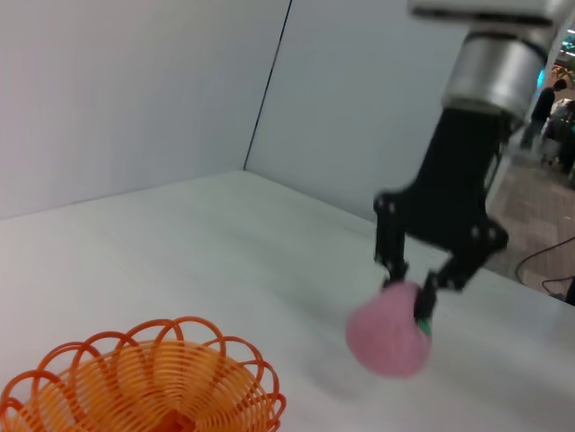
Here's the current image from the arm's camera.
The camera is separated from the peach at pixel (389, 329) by 37.4 centimeters.
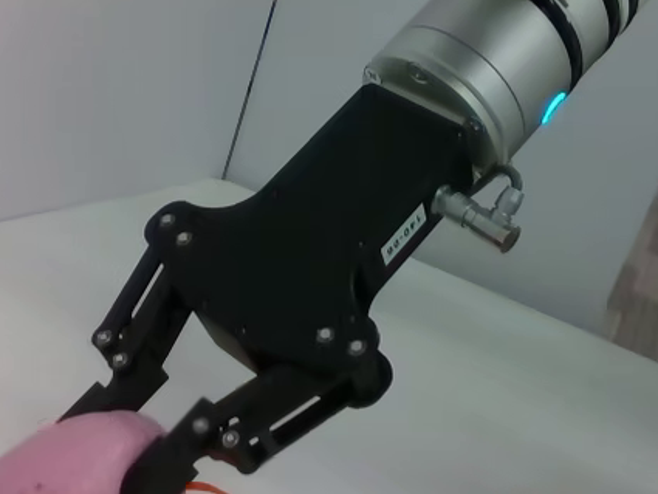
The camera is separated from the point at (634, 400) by 70.0 centimeters.
